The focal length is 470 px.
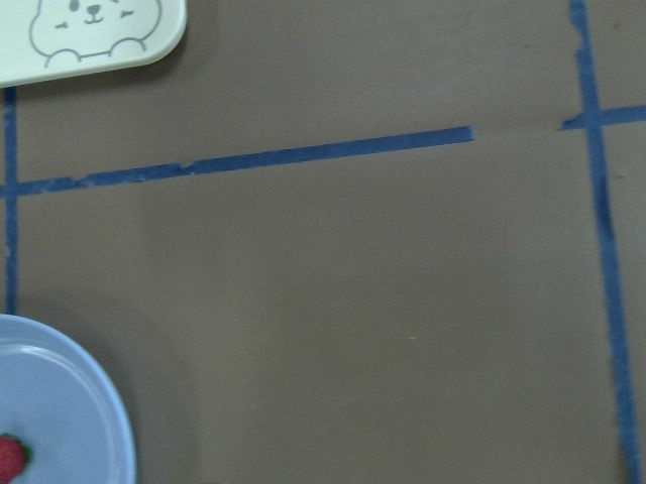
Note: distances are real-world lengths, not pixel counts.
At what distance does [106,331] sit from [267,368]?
11.5 cm

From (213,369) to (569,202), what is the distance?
249mm

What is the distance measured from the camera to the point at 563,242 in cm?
28.5

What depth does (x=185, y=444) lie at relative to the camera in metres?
0.304

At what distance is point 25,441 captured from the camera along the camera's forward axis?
0.313 metres

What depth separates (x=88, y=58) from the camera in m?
0.328

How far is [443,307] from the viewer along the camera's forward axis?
291mm

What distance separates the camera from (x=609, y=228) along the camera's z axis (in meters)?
0.282

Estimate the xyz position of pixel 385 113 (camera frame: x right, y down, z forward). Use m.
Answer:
(0.040, -0.083, 0.306)

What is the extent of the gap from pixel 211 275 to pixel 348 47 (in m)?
0.179

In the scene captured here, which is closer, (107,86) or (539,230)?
(539,230)

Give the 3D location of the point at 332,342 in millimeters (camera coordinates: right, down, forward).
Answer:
(5, 65, 298)

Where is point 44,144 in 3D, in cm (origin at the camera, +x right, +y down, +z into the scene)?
(-20.2, -6.9, 33.7)

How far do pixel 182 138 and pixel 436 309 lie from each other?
20.6 cm

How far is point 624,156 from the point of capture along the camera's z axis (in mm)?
284

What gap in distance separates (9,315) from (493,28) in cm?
36.6

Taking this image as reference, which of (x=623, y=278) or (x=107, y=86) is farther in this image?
(x=107, y=86)

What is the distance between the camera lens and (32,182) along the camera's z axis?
336mm

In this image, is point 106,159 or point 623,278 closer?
point 623,278

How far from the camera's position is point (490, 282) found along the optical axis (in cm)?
28.8

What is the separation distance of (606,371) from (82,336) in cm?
33.6
